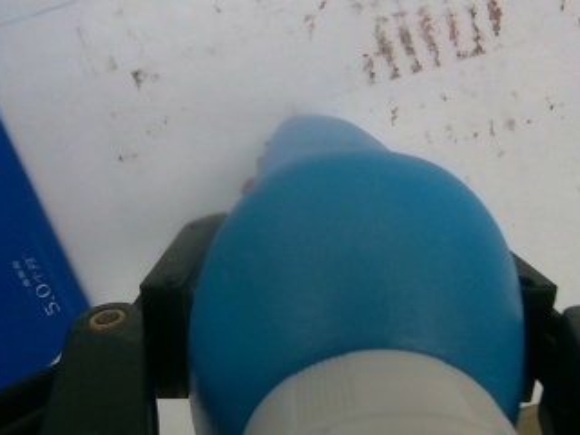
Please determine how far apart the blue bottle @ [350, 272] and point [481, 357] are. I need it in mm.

Approximately 26 millimeters.

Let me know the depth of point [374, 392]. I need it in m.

Approximately 0.051 meters.

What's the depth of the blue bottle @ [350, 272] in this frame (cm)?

Approximately 6.5 centimeters.

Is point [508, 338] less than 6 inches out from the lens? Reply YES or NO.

YES.

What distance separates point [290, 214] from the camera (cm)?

Approximately 7.0 centimeters.

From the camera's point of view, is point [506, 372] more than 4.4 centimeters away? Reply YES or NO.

YES.

